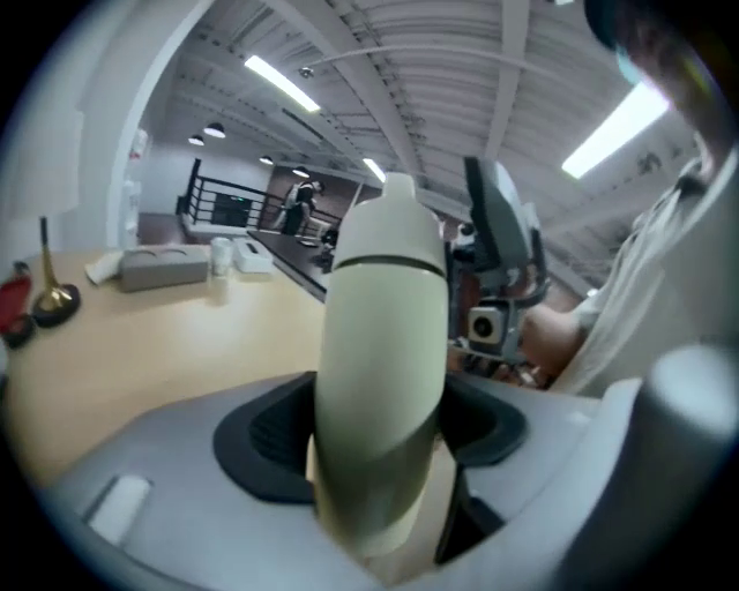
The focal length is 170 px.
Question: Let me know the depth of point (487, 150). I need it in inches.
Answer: That's 62.3 in.

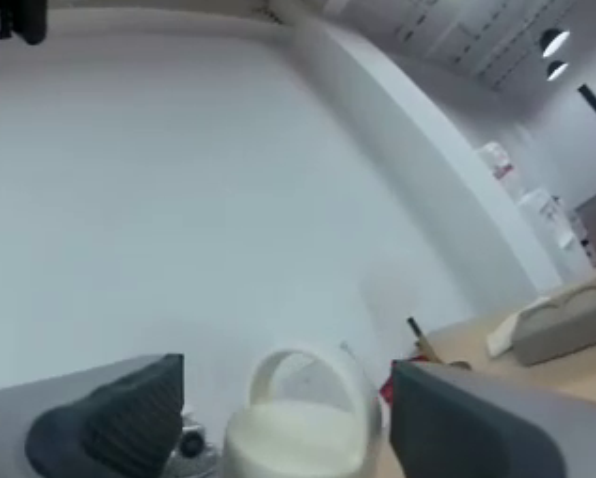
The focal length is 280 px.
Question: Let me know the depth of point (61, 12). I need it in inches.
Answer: That's 29.7 in.

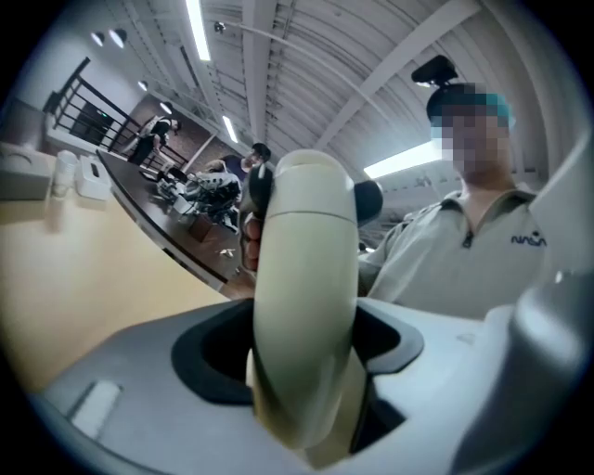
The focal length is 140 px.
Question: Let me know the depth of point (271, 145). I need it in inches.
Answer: That's 150.0 in.

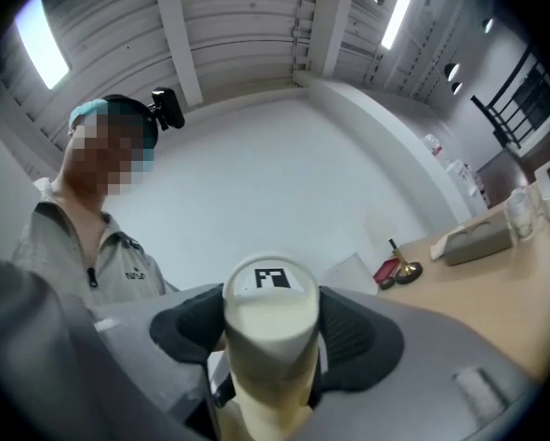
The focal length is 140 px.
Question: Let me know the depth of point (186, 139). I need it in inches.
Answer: That's 38.7 in.

